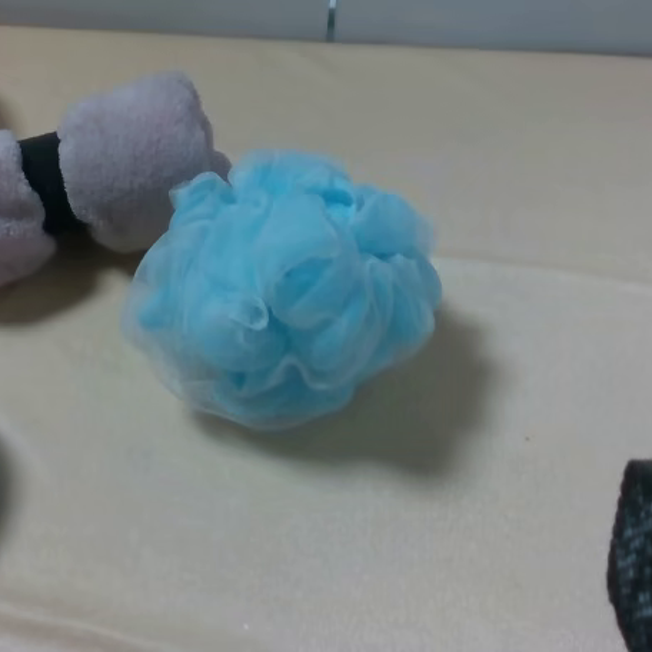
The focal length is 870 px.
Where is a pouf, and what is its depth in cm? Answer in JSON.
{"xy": [286, 288], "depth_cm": 35.7}
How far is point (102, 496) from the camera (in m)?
0.416
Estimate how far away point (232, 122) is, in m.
0.608
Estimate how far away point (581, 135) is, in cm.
60.0
